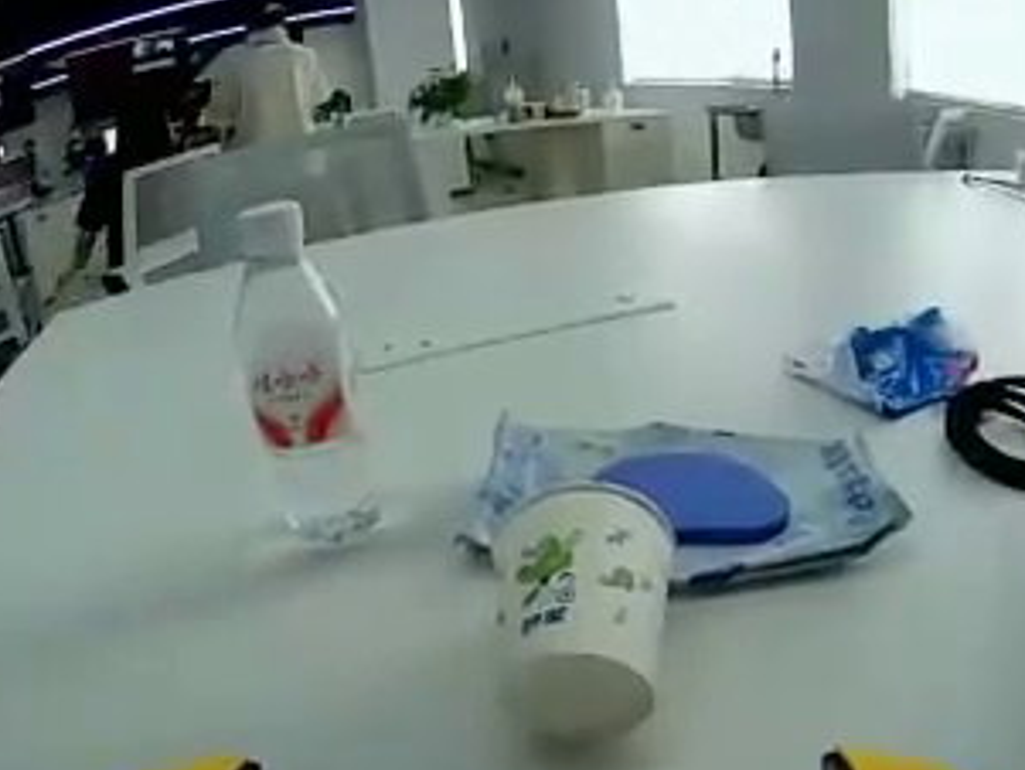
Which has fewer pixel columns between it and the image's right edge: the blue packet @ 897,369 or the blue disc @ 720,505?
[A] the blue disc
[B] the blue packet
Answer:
[B] the blue packet
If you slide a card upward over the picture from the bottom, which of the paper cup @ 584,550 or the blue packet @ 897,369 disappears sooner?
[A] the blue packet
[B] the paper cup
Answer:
[B] the paper cup
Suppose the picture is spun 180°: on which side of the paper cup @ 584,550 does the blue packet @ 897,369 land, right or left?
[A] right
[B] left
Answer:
[B] left
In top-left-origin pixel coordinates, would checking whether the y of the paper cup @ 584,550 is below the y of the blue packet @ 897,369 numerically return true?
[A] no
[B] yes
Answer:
[A] no
